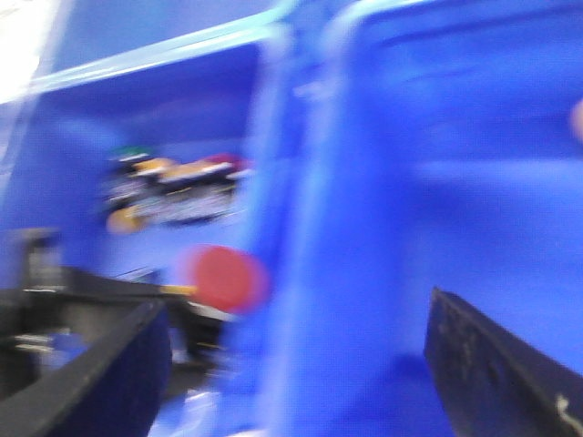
Q1. Depth-wise, which is further back, the spot at x=516, y=277 or the spot at x=102, y=35? Tell me briefly.
A1. My answer is the spot at x=102, y=35.

Q2. How far is the spot at x=433, y=120 from where the picture was taken? In centimeters, please. Tell me briefly.
A2. 41.5 cm from the camera.

Q3. In terms of depth, which comes first from the camera: the spot at x=23, y=305 or the spot at x=540, y=157? Tell me briefly.
A3. It looks like the spot at x=23, y=305 is nearer.

Q4. Answer this for the image: the spot at x=226, y=393 closer to the camera than the spot at x=195, y=62? Return a boolean.
A4. True

Q5. How distant is the spot at x=516, y=277 from the spot at x=23, y=305? In centimeters, please. Tell me briefly.
A5. Looks like 35.5 cm.

